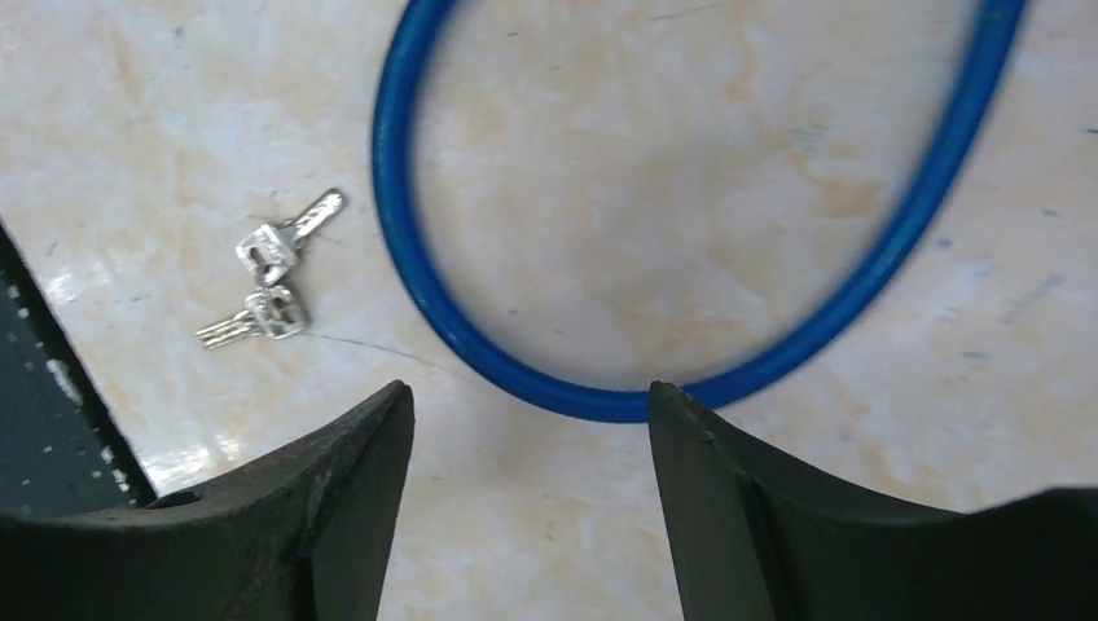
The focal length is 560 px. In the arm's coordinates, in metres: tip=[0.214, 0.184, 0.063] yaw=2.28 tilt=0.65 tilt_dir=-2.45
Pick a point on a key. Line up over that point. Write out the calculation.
Key: at (268, 249)
Where the gripper would land: (535, 339)
Gap right in the image ≈ -0.092 m
Gap up in the image ≈ 0.033 m
Image right, in the arm's axes = (cos(yaw), sin(yaw)) = (cos(2.28), sin(2.28)) = (-0.651, 0.759)
Image up, in the arm's axes = (-sin(yaw), cos(yaw)) = (-0.759, -0.651)
Move = gap right · image right + gap up · image up = -0.092 · (-0.651, 0.759) + 0.033 · (-0.759, -0.651) = (0.035, -0.091) m
Target = tip + move = (0.214, 0.184) + (0.035, -0.091) = (0.249, 0.093) m
Length of the move = √(0.035² + (-0.091)²) = 0.097 m
Lined up to begin with (within 0.02 m)? 0.097 ≥ 0.02, so no
